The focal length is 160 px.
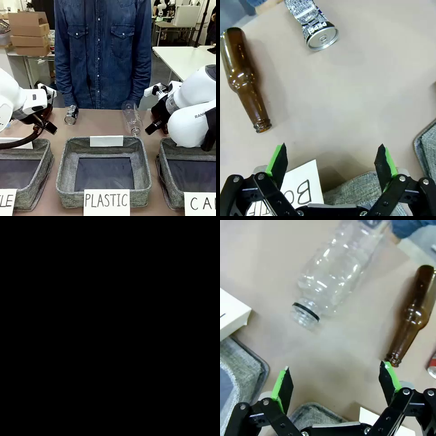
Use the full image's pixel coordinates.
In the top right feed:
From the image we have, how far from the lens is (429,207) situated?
0.068m

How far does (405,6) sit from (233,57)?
326mm

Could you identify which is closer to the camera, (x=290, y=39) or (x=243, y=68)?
(x=243, y=68)

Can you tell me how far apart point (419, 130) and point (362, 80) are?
0.121 meters

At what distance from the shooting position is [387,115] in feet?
0.776

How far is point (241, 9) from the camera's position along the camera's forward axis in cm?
102.2

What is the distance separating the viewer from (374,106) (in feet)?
0.787

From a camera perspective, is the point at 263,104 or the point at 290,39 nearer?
the point at 263,104

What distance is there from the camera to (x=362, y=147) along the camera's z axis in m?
0.236

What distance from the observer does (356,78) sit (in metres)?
0.247

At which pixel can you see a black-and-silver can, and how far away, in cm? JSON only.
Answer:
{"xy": [314, 25], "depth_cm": 21.1}

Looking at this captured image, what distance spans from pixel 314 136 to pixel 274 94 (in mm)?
95

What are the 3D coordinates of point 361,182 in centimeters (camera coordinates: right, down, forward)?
(4.6, 9.9, 20.0)

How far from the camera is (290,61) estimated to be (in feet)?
0.856

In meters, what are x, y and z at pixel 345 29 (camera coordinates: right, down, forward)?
(0.032, -0.134, 0.257)

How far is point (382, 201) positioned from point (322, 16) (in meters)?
0.237

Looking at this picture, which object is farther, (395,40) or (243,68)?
(395,40)

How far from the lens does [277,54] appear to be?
0.869 ft
